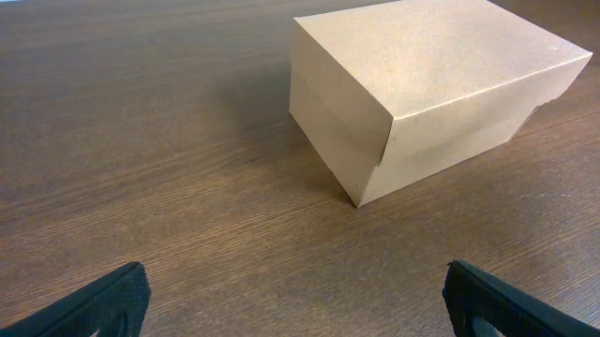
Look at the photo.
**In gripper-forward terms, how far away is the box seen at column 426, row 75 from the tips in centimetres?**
14.3 cm

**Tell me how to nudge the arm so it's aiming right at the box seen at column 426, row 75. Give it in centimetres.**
8.6 cm right and 3.9 cm up

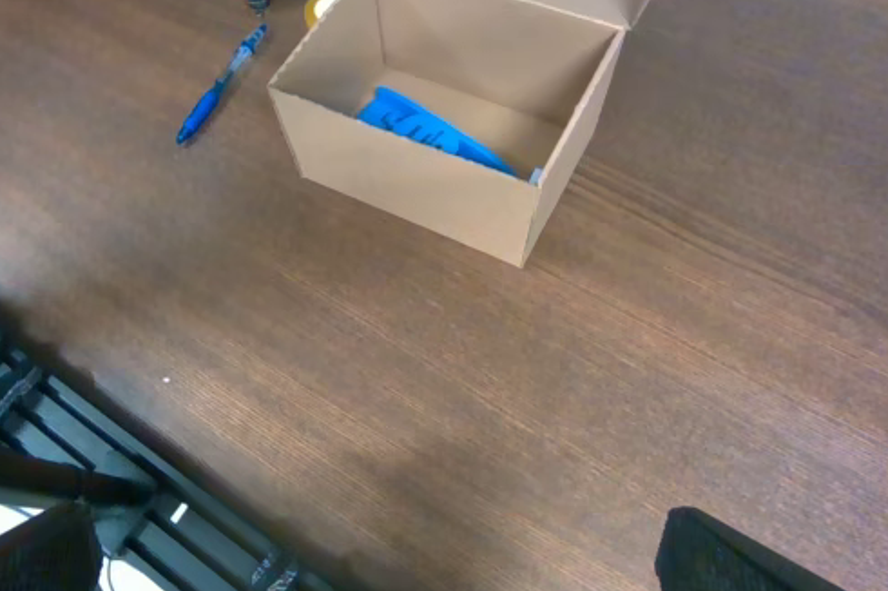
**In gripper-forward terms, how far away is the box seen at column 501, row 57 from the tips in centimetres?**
41.4 cm

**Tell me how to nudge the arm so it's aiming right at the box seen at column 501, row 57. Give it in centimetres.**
8.8 cm right and 6.5 cm up

